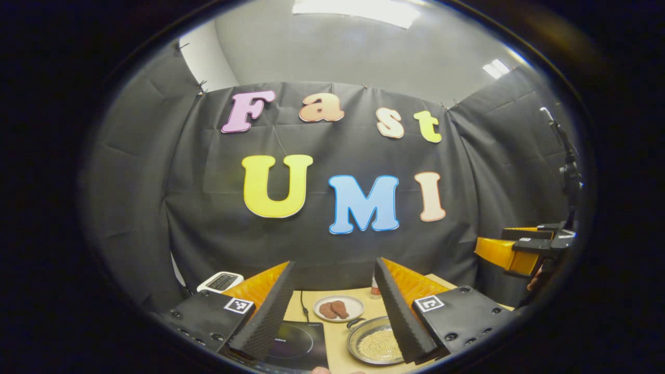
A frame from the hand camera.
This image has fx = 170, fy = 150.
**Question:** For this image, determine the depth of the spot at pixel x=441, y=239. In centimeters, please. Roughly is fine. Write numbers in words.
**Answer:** Eighty centimetres

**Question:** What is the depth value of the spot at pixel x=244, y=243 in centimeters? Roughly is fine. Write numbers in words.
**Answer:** Seventy-one centimetres

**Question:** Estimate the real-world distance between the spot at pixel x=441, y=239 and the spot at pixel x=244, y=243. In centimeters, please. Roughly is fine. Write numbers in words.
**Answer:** One hundred ten centimetres

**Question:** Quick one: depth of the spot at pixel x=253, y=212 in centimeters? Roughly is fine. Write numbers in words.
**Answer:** Seventy-four centimetres

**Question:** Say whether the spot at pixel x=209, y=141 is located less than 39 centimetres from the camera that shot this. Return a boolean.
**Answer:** False

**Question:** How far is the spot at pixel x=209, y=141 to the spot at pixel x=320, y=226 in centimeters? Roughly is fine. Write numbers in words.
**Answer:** Eighty-eight centimetres

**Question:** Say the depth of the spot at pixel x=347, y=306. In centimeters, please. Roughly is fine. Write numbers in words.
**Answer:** Fifty-five centimetres

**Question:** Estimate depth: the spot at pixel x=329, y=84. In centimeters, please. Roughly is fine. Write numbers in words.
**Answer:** One hundred twelve centimetres

